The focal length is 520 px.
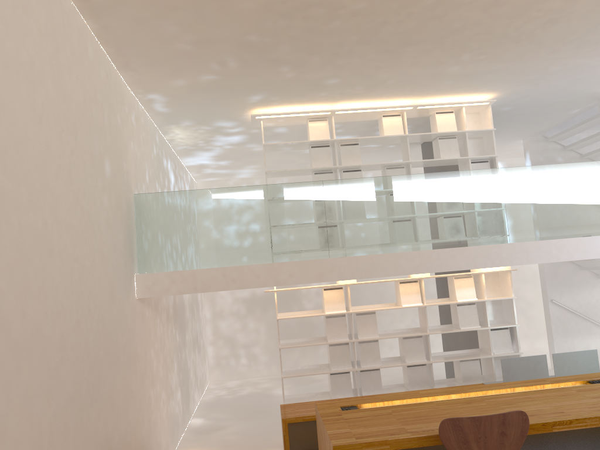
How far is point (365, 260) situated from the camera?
16.2 ft

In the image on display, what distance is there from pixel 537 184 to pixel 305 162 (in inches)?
185

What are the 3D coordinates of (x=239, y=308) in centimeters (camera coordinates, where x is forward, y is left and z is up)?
(1008, 118, -162)

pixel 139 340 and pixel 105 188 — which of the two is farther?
pixel 139 340

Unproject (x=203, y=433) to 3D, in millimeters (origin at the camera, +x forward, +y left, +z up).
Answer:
(6646, 1233, -2664)

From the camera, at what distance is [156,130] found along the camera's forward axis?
6.42m

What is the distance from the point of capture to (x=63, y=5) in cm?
343

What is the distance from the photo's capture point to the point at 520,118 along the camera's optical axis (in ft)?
24.7

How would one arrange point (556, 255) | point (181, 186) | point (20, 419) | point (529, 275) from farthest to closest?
1. point (529, 275)
2. point (181, 186)
3. point (556, 255)
4. point (20, 419)

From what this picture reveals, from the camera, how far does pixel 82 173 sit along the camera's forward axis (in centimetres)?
356

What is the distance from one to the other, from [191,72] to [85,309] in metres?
2.52

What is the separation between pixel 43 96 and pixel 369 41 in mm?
2815

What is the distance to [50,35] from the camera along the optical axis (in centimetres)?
316

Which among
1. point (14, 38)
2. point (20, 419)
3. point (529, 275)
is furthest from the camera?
point (529, 275)

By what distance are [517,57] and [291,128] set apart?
9.69 feet

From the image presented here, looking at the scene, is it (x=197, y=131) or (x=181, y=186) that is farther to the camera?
(x=181, y=186)

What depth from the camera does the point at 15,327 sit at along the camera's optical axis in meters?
2.44

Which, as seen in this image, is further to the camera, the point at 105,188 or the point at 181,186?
the point at 181,186

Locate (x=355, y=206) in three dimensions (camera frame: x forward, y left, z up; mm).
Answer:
(5105, -544, 181)

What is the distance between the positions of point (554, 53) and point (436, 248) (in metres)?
2.28

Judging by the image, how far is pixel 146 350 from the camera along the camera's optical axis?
5.03m

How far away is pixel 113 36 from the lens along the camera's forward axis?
4127 mm

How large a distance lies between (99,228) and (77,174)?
52 cm
